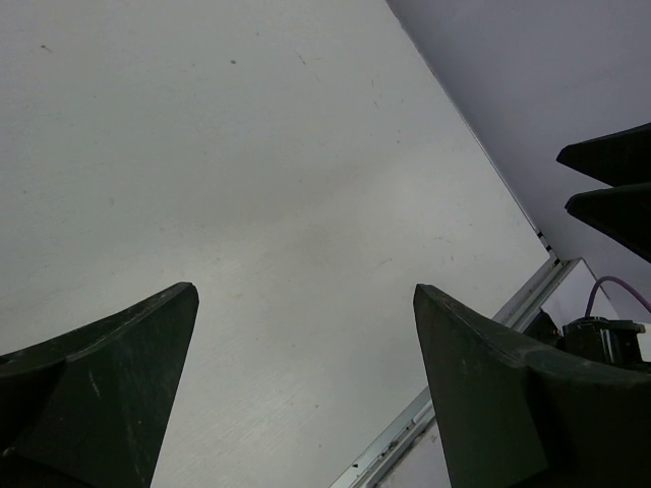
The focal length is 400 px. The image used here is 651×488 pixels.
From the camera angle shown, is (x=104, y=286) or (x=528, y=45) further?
(x=528, y=45)

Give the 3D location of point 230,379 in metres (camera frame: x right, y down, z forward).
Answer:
(-0.083, 0.126, 0.380)

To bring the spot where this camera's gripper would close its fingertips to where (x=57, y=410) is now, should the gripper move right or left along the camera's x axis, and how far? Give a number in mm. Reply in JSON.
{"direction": "left", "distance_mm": 43}

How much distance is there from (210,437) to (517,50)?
74.8cm

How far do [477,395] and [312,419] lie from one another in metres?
0.346

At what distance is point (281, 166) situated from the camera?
0.496 metres

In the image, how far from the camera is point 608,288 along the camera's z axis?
741 millimetres

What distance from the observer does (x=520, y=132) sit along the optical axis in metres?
0.728

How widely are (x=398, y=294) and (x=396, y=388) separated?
11.7cm

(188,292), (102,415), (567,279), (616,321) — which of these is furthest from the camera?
(567,279)

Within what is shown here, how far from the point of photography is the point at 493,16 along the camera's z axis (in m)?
0.685

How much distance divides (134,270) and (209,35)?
0.331m

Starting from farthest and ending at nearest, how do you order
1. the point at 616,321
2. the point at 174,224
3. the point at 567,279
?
the point at 567,279
the point at 616,321
the point at 174,224

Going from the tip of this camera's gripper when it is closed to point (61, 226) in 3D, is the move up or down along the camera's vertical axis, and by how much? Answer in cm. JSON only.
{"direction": "up", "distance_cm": 3.6}

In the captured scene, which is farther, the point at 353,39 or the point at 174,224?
the point at 353,39

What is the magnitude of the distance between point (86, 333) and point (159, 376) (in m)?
0.031

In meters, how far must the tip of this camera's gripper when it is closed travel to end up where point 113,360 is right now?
0.072

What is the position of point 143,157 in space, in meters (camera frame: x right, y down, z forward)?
(-0.182, -0.095, 0.415)

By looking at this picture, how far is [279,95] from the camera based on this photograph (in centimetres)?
53.6

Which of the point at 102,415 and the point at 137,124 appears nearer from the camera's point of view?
the point at 102,415

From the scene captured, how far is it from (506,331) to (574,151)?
274mm

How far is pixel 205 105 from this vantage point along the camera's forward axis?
47.5cm

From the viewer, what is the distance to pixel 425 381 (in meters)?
0.488

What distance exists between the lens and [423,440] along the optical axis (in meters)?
0.457

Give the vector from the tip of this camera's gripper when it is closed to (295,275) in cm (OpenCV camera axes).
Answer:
(-2.0, 1.4, 30.4)

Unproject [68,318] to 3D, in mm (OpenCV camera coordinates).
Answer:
(-211, 60, 335)

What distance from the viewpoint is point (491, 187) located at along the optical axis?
2.296 feet
